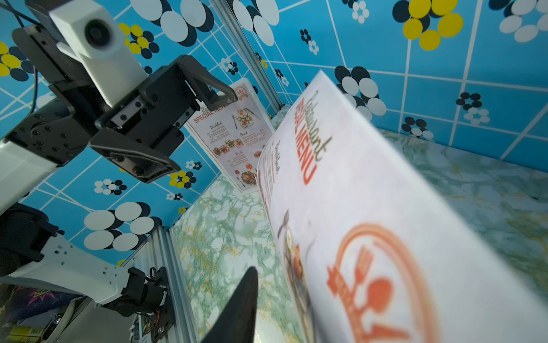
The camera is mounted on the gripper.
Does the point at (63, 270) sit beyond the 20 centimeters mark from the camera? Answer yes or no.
Yes.

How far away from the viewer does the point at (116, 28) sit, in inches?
About 6.9 inches.

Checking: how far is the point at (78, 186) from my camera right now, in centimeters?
I'd estimate 61.5 centimeters.

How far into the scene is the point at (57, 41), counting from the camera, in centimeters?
Looks like 16.7 centimeters.

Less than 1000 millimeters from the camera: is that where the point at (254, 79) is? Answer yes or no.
Yes.

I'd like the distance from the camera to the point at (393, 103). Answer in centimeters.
It's 46.7 centimeters away.

